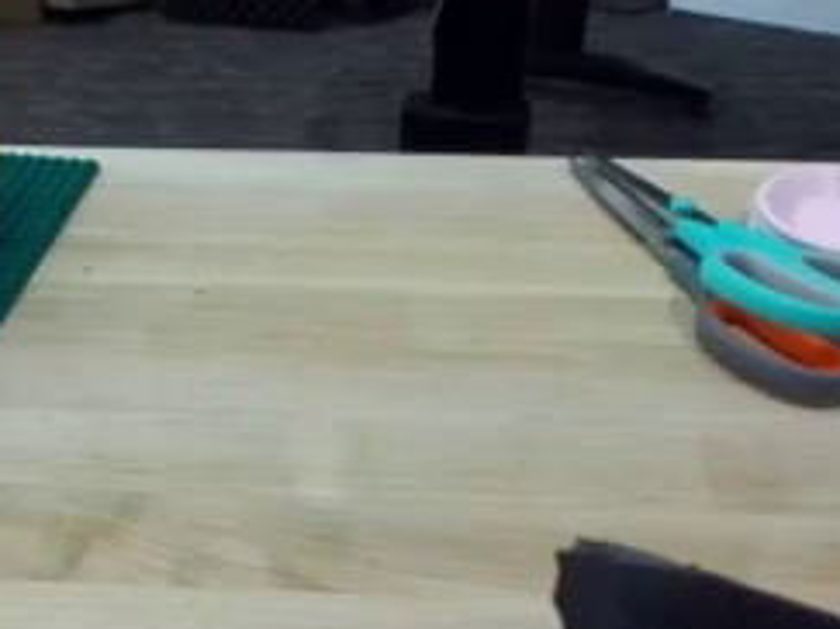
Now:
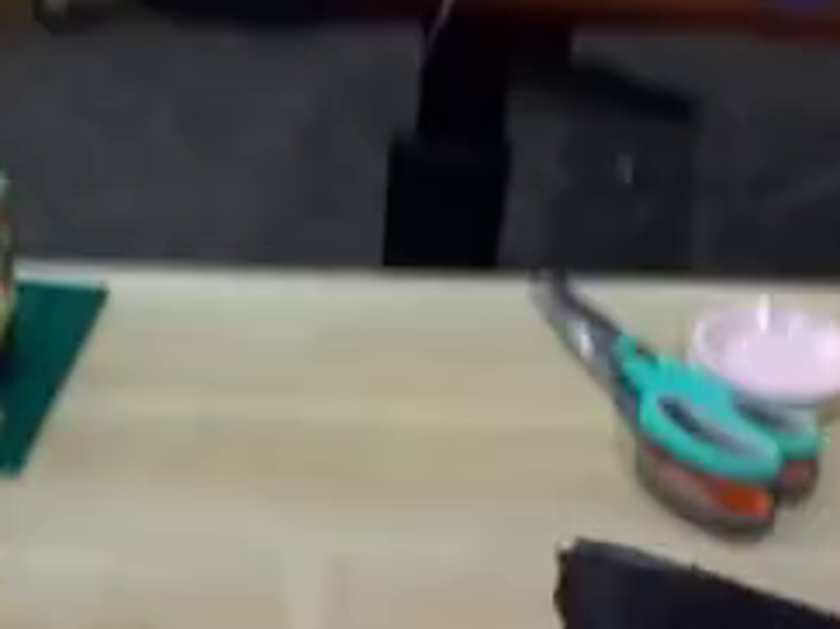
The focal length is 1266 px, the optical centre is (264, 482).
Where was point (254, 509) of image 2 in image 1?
[257, 375]
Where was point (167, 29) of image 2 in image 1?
[174, 25]
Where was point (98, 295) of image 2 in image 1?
[88, 167]
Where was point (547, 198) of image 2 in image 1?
hidden
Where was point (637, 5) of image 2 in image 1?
out of view
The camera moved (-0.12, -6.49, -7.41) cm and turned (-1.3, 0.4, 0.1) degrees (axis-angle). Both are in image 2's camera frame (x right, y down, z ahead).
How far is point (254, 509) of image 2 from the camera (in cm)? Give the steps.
Match in image 1: (257, 375)
Lens distortion: small
Without the rotation = (257, 375) rotated by (1.3, -0.4, -0.1) degrees = (248, 346)
Shift in y = 346 - 509 = -163 px
Pixels from centre = 346 - 482 = -136 px
Depth = (focal length · move down - pixels from centre · move ahead) / shift = (1266 · (-6.49) - (-136) · (-7.41)) / (-163) = (-8216.34 - 1007.76) / (-163) = -9224.1 / (-163) = 56.6 cm
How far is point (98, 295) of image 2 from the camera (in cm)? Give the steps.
Match in image 1: (88, 167)
Lens distortion: small
Without the rotation = (88, 167) rotated by (1.3, -0.4, -0.1) degrees = (77, 136)
Shift in y = 136 - 295 = -159 px
Pixels from centre = 136 - 482 = -346 px
Depth = (focal length · move down - pixels from centre · move ahead) / shift = (1266 · (-6.49) - (-346) · (-7.41)) / (-159) = (-8216.34 - 2563.86) / (-159) = -10780.2 / (-159) = 67.8 cm
